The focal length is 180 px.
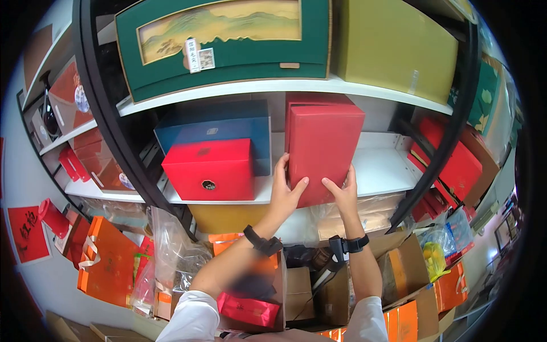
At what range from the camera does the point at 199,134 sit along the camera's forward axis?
1.675 ft

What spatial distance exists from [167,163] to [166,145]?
0.359 feet

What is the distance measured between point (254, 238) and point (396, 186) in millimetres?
559

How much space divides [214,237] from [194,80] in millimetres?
395

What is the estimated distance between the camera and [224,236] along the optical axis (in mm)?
455

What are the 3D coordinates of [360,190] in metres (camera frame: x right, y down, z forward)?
(0.366, 0.077, 0.573)

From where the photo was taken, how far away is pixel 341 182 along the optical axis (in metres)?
0.426

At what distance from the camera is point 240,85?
30.0 centimetres

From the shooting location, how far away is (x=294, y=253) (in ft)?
4.787

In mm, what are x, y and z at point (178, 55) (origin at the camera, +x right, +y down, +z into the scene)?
(-154, -211, 245)

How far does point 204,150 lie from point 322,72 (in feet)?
1.112

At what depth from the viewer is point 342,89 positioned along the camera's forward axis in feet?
0.924

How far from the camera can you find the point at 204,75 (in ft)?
0.929

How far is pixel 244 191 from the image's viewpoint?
1.592 ft

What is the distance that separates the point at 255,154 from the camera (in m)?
0.518

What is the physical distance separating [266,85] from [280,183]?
7.86 inches

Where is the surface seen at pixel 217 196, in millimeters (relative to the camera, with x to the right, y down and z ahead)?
(-130, 79, 498)

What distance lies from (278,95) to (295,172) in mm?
260
